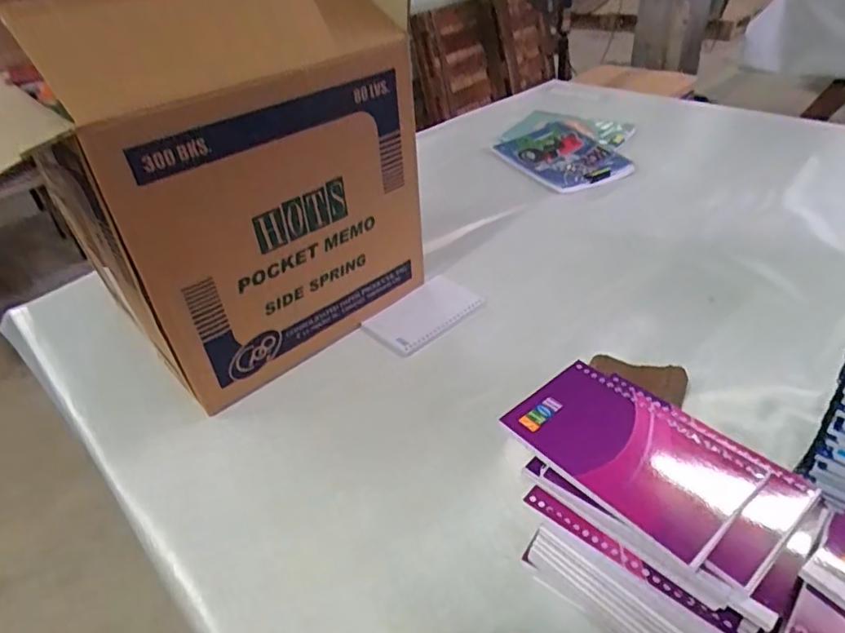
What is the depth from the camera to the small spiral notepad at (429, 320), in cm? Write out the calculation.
Edges: (380, 342), (466, 288)
Actual span across the line of sight: about 12.0 cm
Apparent span = sqrt((466 - 380)^2 + (342 - 288)^2) = 102 px
Focal length: about 550 px
Distance = focal length * actual span / apparent span = 550 * 12.0 / 102 = 64.7 cm
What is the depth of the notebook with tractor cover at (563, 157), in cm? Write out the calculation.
Edges: (493, 146), (634, 169)
Actual span across the line of sight: about 25.3 cm
Apparent span = sqrt((634 - 493)^2 + (169 - 146)^2) = 143 px
Distance = focal length * actual span / apparent span = 550 * 25.3 / 143 = 97.3 cm
